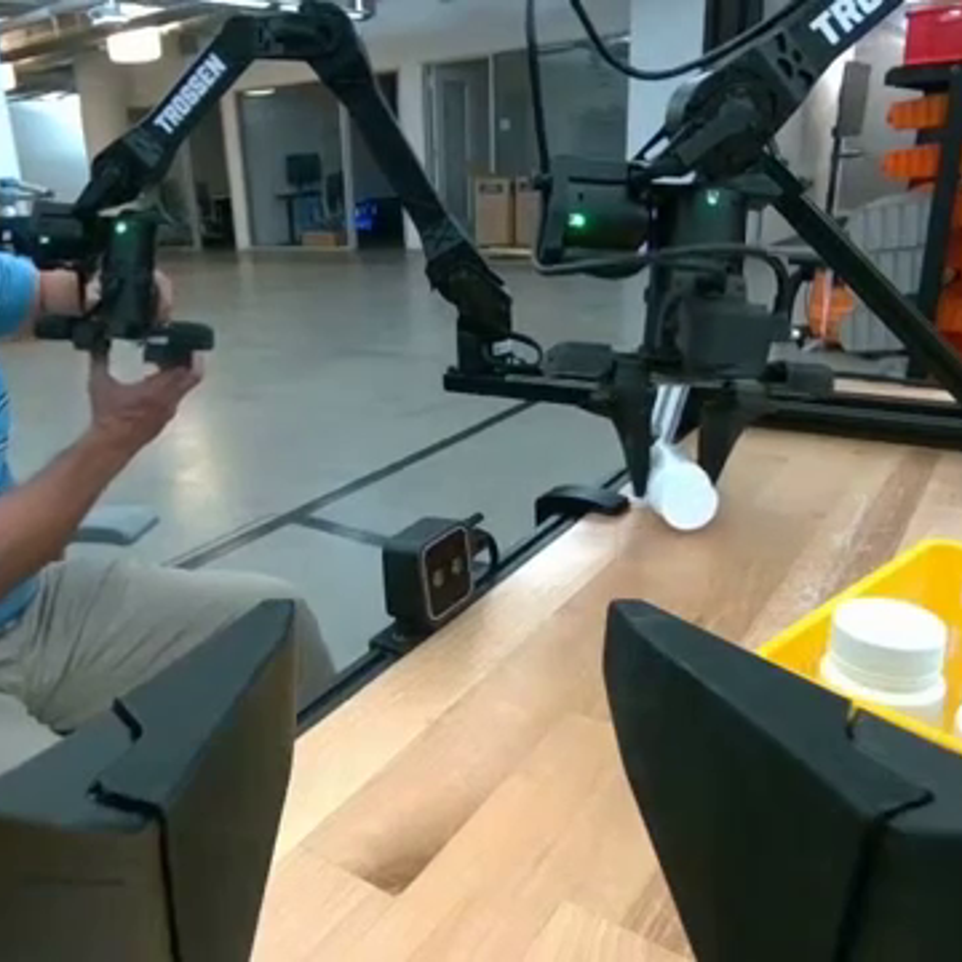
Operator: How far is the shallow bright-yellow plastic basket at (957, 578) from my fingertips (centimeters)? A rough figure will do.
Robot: About 38 centimeters.
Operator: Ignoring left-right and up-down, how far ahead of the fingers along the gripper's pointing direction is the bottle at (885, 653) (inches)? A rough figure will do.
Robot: About 6 inches.
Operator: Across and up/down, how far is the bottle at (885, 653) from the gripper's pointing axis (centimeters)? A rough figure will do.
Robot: Right 17 centimeters / down 10 centimeters.
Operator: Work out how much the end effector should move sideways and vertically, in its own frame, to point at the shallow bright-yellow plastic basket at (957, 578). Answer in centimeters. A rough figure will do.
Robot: Right 26 centimeters / down 12 centimeters.
